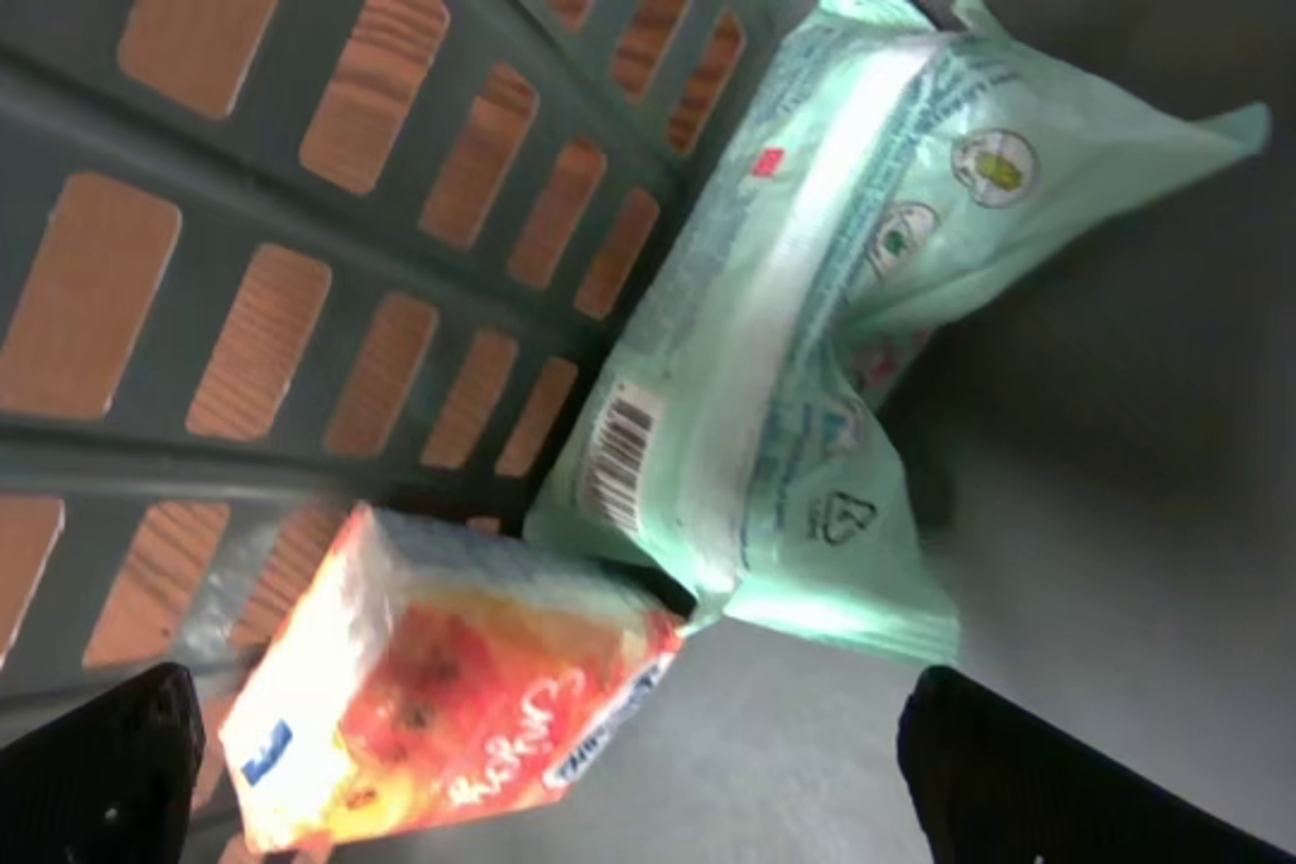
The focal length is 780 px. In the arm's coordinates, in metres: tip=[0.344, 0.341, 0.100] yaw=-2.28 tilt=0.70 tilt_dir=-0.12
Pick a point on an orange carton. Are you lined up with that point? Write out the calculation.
Orange carton: at (471, 656)
Spot straight below the gripper: (676, 642)
Gap right in the picture: about -0.019 m
Gap up in the picture: about 0.002 m
Picture right, in the arm's axes = (cos(yaw), sin(yaw)) = (cos(-2.28), sin(-2.28)) = (-0.651, -0.759)
Picture up, in the arm's axes = (-sin(yaw), cos(yaw)) = (0.759, -0.651)
Move = gap right * picture right + gap up * picture up = -0.019 * (-0.651, -0.759) + 0.002 * (0.759, -0.651) = (0.014, 0.013) m
Target = tip + move = (0.344, 0.341) + (0.014, 0.013) = (0.358, 0.354) m
Length of the move = sqrt(0.014^2 + 0.013^2) = 0.019 m
Lined up (within 0.02 m)? 0.019 < 0.02, so yes
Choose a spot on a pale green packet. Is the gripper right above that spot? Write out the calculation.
Pale green packet: at (934, 152)
Spot straight below the gripper: (676, 642)
Gap right in the picture: about 0.047 m
Gap up in the picture: about 0.079 m
Picture right, in the arm's axes = (cos(yaw), sin(yaw)) = (cos(-2.28), sin(-2.28)) = (-0.651, -0.759)
Picture up, in the arm's axes = (-sin(yaw), cos(yaw)) = (0.759, -0.651)
Move = gap right * picture right + gap up * picture up = 0.047 * (-0.651, -0.759) + 0.079 * (0.759, -0.651) = (0.029, -0.087) m
Target = tip + move = (0.344, 0.341) + (0.029, -0.087) = (0.373, 0.254) m
Length of the move = sqrt(0.029^2 + (-0.087)^2) = 0.092 m
Lined up (within 0.02 m)? 0.092 >= 0.02, so no
